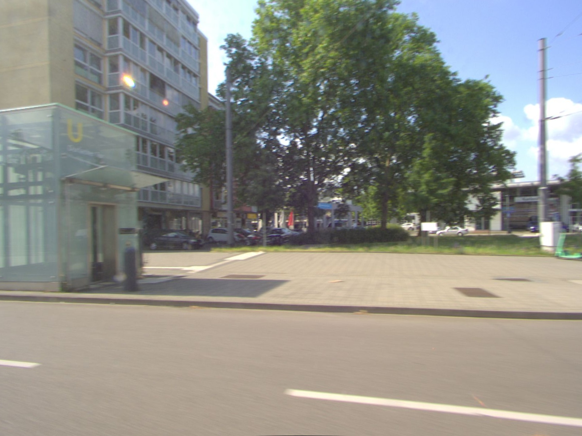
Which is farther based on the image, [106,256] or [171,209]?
[171,209]

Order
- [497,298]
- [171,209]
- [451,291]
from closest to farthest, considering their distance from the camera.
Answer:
[497,298]
[451,291]
[171,209]

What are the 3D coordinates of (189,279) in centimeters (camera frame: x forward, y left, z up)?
(1052, 296, -175)

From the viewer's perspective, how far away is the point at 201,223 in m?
41.2

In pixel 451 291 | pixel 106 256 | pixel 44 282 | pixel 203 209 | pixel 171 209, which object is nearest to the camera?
pixel 451 291

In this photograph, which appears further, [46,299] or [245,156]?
[245,156]

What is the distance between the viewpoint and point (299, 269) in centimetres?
1266

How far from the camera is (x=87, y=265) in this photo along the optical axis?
37.5 ft

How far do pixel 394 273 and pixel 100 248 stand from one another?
29.6 ft

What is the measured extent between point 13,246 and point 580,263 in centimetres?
1841

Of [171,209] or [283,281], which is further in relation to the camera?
[171,209]

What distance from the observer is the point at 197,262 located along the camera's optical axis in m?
15.0

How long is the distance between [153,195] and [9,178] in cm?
2245

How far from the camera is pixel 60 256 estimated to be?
9.13 m

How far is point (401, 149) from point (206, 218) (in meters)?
23.1

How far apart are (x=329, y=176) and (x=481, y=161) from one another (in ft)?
48.1

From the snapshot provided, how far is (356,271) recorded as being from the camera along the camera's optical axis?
474 inches

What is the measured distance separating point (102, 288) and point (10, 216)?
9.25 feet

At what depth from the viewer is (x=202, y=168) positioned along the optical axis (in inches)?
924

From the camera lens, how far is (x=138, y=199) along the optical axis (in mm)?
29036

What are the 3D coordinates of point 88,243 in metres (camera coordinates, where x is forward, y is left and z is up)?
(11.63, 6.51, -0.81)

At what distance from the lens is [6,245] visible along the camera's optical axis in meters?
9.03

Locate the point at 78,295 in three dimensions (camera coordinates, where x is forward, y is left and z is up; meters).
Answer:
(7.96, 4.69, -1.66)
